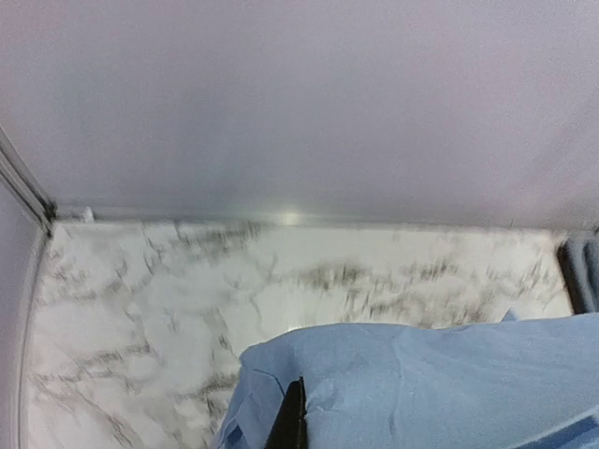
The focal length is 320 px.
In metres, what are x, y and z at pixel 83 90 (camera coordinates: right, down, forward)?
(-0.207, -0.131, 0.225)

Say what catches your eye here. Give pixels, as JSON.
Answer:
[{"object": "shirt", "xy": [449, 383]}]

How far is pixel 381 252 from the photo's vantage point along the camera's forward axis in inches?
16.40

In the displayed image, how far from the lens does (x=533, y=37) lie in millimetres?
200

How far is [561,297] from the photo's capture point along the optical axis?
441 mm

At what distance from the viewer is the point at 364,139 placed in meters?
0.32

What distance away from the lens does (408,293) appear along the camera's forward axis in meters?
0.39

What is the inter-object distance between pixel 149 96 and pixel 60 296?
26.5 cm

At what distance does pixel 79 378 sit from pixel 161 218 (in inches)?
8.91

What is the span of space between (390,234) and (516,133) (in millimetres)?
220

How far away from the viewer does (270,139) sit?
1.037 feet

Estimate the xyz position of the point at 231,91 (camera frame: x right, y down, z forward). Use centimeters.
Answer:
(-6.6, -12.4, 25.7)

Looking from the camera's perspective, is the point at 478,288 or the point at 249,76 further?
the point at 478,288

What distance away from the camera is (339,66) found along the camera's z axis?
24.3 centimetres

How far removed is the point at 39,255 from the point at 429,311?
21.15 inches

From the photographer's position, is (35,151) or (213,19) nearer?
(213,19)

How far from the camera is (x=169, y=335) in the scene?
31.6 centimetres

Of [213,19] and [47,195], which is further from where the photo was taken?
[47,195]
